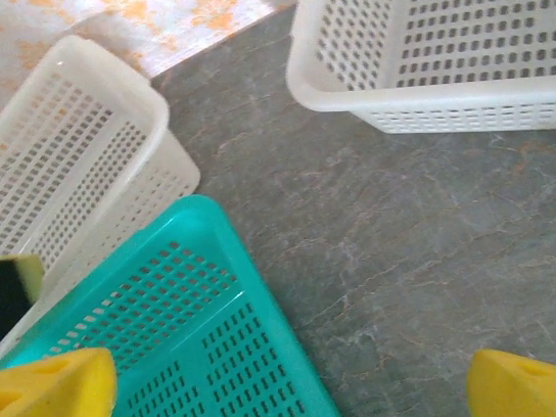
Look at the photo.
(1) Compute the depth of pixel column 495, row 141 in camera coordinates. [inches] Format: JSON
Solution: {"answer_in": 11.7}
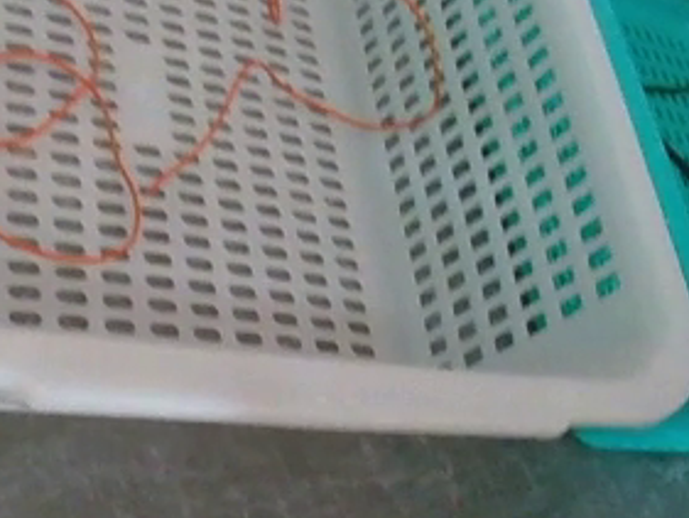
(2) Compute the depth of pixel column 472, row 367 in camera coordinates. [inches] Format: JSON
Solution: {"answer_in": 13.6}
